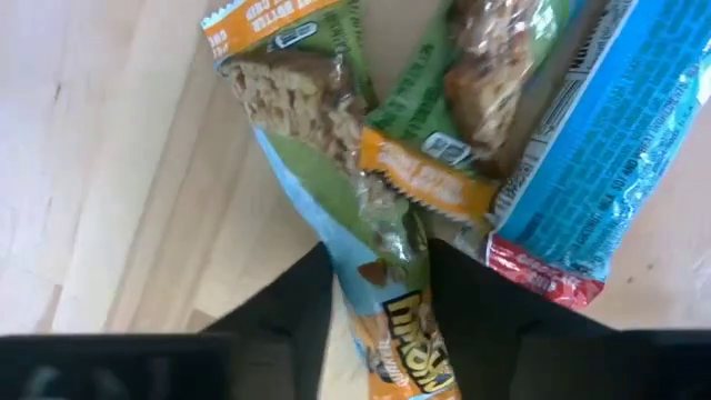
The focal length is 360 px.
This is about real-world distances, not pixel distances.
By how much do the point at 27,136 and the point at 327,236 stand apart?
9.8cm

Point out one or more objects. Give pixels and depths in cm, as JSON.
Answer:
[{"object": "multicoloured bar", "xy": [322, 145], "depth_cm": 8.3}]

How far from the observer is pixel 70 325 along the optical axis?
0.393ft

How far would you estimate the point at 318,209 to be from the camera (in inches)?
3.43

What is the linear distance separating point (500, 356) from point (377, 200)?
0.131 feet

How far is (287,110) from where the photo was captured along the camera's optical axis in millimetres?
84

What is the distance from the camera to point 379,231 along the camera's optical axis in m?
0.09

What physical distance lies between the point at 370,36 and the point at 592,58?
0.05 metres

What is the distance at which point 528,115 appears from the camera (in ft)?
0.27

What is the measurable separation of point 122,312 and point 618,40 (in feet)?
0.51

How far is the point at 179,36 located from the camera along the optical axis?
98mm

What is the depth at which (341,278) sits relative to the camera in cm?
9.2

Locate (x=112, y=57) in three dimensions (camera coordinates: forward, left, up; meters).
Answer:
(0.100, 0.068, 0.040)

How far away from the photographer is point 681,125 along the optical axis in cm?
7.6

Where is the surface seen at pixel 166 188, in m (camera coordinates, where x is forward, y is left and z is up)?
(0.107, 0.056, 0.004)

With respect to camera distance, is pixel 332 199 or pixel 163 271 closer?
pixel 332 199

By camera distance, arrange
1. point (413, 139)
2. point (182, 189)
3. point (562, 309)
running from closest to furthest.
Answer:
1. point (562, 309)
2. point (413, 139)
3. point (182, 189)

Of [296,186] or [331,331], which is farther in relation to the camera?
[331,331]
